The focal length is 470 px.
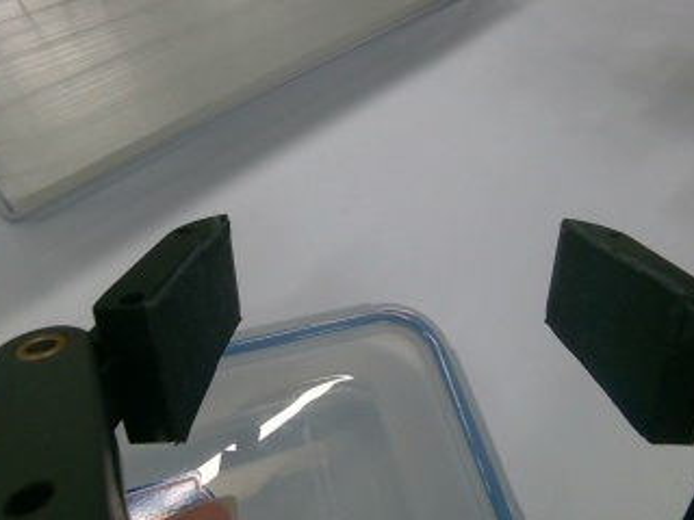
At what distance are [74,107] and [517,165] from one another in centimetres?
26.3

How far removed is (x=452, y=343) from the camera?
8.64 inches

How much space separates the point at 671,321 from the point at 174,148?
260mm

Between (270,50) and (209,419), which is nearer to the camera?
(209,419)

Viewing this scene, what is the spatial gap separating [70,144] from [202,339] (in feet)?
0.73

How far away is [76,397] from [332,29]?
329mm

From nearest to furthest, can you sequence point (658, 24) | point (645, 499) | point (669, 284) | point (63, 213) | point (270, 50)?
point (669, 284)
point (645, 499)
point (63, 213)
point (270, 50)
point (658, 24)

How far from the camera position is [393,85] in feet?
1.04

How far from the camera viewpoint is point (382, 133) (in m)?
0.29

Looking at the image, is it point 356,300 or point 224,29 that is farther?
point 224,29

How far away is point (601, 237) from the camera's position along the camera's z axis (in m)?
0.09

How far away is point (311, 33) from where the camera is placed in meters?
0.33

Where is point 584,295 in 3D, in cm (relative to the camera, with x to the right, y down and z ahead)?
(4.8, 0.7, 9.4)

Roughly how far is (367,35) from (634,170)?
0.20 m

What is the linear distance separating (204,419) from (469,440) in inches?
4.32

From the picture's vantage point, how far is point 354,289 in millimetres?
231

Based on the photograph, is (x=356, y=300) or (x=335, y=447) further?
(x=356, y=300)

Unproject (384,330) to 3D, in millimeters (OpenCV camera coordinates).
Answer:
(18, 33, 220)

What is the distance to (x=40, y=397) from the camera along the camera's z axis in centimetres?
6.1

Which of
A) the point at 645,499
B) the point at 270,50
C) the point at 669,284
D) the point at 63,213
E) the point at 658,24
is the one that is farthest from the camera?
the point at 658,24

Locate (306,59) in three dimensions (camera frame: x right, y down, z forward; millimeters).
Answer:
(-26, -133, 312)

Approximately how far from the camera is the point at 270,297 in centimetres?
22.4

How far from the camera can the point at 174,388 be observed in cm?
7.8
